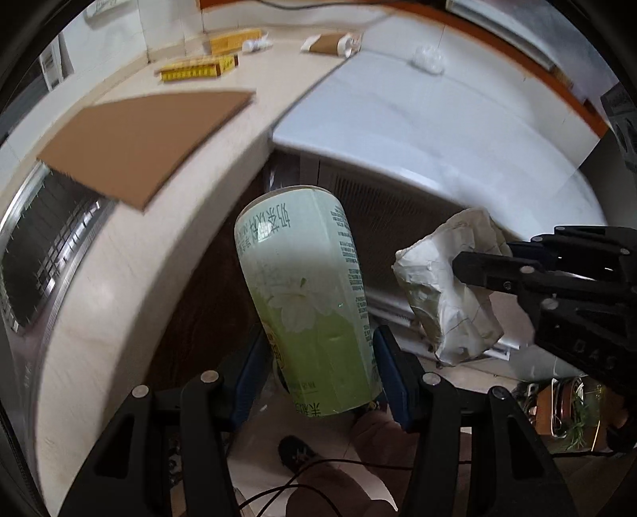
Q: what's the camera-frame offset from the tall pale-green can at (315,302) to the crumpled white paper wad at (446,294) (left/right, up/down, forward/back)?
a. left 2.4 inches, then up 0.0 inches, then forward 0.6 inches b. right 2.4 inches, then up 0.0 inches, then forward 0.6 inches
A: b
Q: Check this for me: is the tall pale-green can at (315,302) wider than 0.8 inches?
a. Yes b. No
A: a
